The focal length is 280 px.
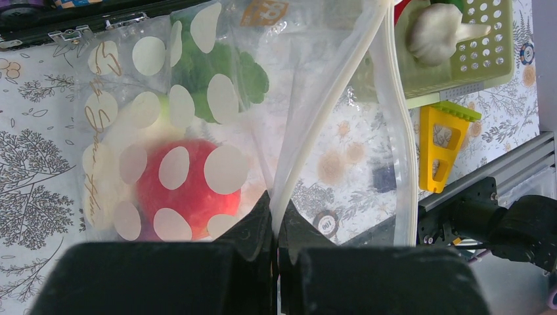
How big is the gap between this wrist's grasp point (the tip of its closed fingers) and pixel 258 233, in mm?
61

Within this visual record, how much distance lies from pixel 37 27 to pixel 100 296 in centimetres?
26.6

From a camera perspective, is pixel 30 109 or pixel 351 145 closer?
pixel 30 109

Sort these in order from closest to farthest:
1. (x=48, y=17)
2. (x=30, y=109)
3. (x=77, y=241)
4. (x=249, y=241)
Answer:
(x=249, y=241) → (x=48, y=17) → (x=30, y=109) → (x=77, y=241)

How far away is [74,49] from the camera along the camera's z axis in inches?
9.77

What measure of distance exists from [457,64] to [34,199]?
54.4 centimetres

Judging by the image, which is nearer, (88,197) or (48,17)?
(48,17)

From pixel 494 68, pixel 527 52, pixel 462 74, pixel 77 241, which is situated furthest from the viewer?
pixel 527 52

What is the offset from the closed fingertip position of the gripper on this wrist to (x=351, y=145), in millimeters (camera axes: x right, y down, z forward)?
(98, -39, 231)

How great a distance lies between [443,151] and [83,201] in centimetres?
47.9

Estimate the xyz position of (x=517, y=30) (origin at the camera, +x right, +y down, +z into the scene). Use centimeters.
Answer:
(42.6, -23.3, 50.1)

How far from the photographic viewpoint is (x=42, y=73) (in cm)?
24.1

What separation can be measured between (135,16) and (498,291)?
752 millimetres

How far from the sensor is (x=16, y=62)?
234 millimetres

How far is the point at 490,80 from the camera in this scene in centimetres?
35.4

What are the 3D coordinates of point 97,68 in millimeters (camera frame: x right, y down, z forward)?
(-166, -84, 254)

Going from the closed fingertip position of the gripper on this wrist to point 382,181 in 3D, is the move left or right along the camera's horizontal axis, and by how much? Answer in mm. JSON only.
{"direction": "right", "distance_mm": 151}

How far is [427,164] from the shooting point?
427mm

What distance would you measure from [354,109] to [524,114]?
1.326ft

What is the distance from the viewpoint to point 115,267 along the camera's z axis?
0.107ft

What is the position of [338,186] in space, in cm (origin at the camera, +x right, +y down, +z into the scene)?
(7.8, 3.4, 37.9)

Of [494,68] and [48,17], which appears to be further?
[494,68]

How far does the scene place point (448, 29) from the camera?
0.373 m

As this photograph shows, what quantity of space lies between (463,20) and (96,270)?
0.509 meters

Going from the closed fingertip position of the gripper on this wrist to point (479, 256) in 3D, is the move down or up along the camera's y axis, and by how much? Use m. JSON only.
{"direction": "down", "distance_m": 0.160}

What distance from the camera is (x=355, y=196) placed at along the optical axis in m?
0.392

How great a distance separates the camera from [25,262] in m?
0.250
